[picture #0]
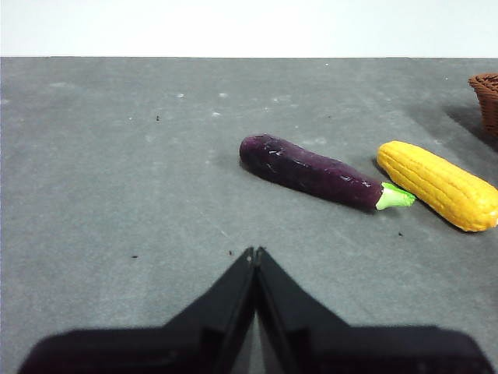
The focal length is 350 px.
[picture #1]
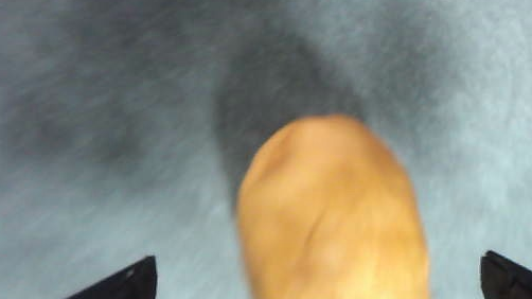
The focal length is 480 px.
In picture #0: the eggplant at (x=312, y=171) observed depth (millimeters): 328
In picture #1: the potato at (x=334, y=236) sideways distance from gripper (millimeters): right 4
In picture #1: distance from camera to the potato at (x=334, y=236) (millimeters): 127
